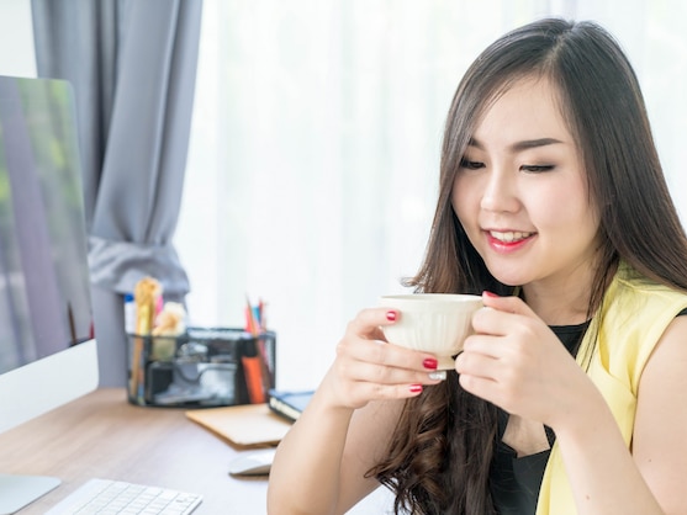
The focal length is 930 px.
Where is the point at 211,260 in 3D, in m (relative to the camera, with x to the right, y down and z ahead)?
(-0.36, 0.01, 2.55)

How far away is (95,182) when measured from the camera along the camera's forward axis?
2.35 m

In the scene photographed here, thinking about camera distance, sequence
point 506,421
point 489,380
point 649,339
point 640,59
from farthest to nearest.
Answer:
point 640,59 > point 506,421 > point 649,339 > point 489,380

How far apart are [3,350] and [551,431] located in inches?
29.8

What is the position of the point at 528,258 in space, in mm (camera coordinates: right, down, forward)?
(234, 1, 1179)

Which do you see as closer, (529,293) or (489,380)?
(489,380)

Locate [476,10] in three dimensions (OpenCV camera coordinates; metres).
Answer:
(0.34, -0.64, 2.40)

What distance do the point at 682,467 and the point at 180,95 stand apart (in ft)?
5.41

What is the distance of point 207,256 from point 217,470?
1150 millimetres

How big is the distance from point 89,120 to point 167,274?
0.43 metres

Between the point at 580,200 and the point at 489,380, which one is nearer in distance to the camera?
the point at 489,380

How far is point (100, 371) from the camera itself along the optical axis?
237 cm

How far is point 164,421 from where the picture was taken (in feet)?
5.71

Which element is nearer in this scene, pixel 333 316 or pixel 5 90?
pixel 5 90

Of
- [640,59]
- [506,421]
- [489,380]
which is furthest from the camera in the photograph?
[640,59]

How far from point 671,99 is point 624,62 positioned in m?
1.26

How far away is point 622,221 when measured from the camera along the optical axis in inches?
46.9

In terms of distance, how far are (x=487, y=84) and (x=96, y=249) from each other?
4.48 feet

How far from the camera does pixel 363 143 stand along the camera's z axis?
2461 millimetres

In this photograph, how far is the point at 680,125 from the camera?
7.77ft

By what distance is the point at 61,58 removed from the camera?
2346 millimetres

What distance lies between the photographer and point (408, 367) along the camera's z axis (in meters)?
0.98

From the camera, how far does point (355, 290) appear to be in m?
2.50
